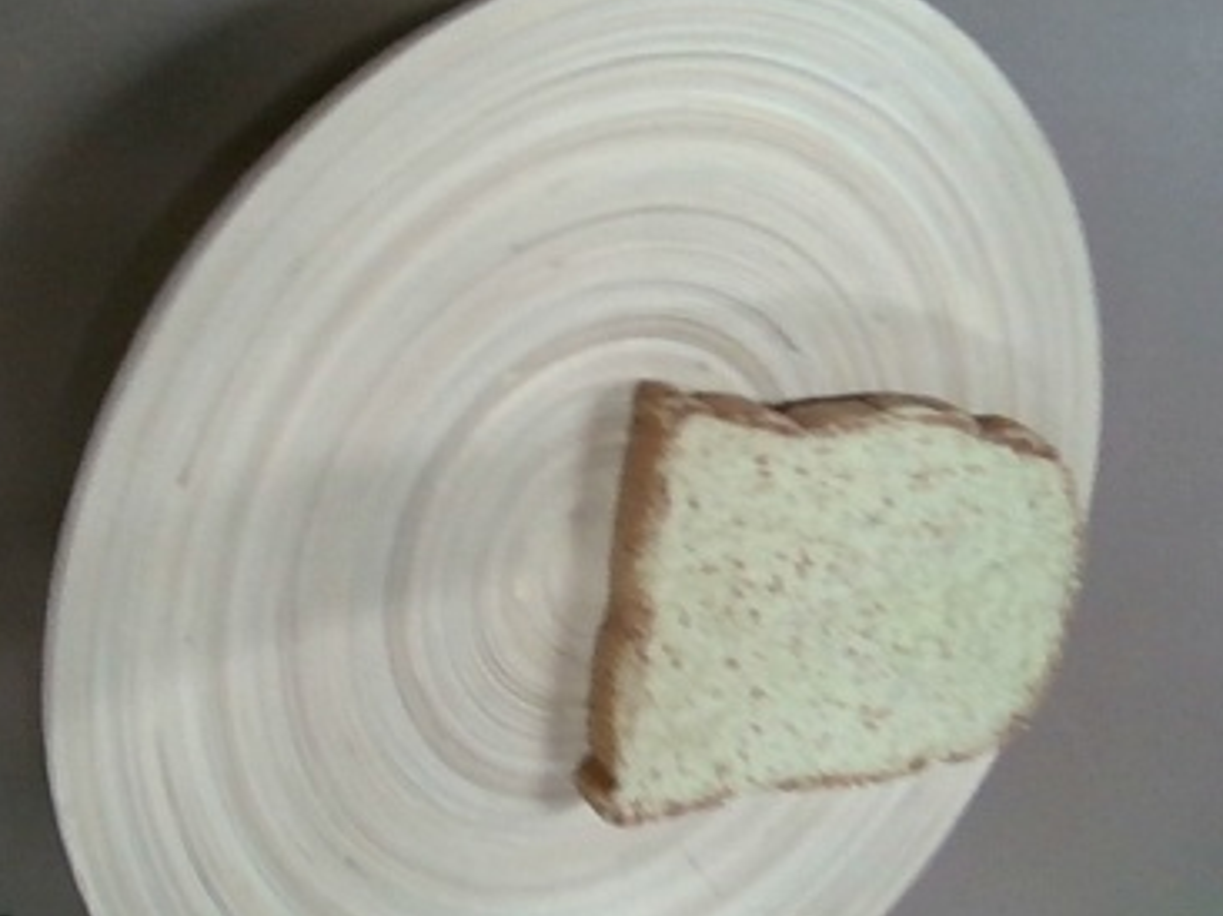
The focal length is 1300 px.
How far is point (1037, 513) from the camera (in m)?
0.368
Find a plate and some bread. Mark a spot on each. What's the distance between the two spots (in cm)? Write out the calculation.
Plate: pixel (375, 596), depth ~ 30.2 cm
Bread: pixel (823, 596), depth ~ 35.1 cm
Difference across the image ~ 11.7 cm
Depth difference = 35.1 - 30.2 = 4.9 cm
Distance = sqrt(difference across the image**2 + depth difference**2) = sqrt(11.7**2 + 4.9**2) = 12.7 cm
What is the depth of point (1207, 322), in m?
0.475
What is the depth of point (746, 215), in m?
0.315
